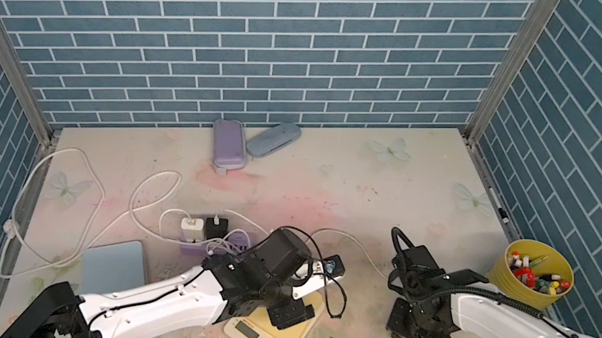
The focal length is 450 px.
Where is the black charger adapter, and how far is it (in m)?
(213, 230), 0.950 m
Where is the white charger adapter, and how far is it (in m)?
(194, 228), 0.939 m
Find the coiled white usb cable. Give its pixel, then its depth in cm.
(189, 218), 92.5 cm
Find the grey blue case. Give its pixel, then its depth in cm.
(280, 136), 119.8 cm
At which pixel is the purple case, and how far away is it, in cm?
(229, 145), 117.6 cm
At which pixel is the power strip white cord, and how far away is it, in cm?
(91, 235), 101.7 cm
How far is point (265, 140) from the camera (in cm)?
119.4
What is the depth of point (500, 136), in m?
1.170
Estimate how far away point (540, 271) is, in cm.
87.8
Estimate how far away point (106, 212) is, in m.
1.063
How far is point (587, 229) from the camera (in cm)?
86.8
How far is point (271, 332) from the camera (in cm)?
86.0
